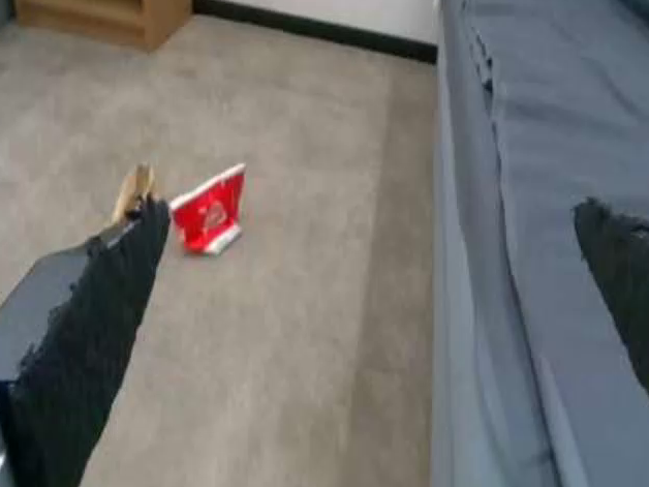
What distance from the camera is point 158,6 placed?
4.750 ft

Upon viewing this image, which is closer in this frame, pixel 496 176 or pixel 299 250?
pixel 496 176

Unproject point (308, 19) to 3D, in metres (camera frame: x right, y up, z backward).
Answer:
(-0.051, 0.561, -1.654)

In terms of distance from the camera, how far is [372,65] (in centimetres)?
158.3

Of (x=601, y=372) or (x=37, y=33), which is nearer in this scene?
(x=601, y=372)

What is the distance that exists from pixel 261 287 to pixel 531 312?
547mm

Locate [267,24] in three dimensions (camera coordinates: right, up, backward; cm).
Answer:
(-19.1, 55.6, -168.1)

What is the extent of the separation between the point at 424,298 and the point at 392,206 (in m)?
0.225

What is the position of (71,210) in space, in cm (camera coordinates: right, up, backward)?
(-46.1, 4.6, -92.5)

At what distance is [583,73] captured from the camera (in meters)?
0.736

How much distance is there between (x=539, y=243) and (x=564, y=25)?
61.9 centimetres

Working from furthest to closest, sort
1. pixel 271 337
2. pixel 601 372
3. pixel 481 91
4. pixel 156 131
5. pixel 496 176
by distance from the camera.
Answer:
pixel 156 131
pixel 271 337
pixel 481 91
pixel 496 176
pixel 601 372

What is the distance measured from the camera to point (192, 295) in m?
0.822

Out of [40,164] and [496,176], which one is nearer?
[496,176]

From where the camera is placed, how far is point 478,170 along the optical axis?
536 millimetres

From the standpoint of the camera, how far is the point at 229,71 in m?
1.415

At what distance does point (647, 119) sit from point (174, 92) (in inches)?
41.16

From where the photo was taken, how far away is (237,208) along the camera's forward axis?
3.109 feet

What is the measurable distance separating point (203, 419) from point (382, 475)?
24.3cm

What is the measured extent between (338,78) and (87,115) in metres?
0.686

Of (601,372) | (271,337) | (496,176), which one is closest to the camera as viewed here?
(601,372)

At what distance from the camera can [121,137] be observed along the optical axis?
3.645ft

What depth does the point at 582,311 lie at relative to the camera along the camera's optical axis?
0.380 metres
